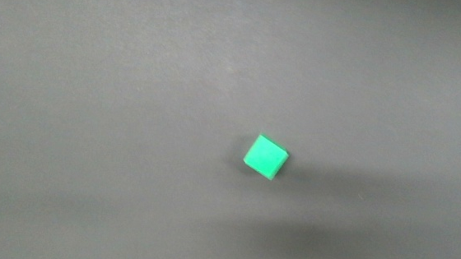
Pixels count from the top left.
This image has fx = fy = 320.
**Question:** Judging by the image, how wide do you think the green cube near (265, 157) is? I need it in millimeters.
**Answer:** The true width of the green cube near (265, 157) is 39 mm.

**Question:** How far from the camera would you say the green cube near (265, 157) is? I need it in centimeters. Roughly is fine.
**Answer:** The depth of the green cube near (265, 157) is 35 cm.

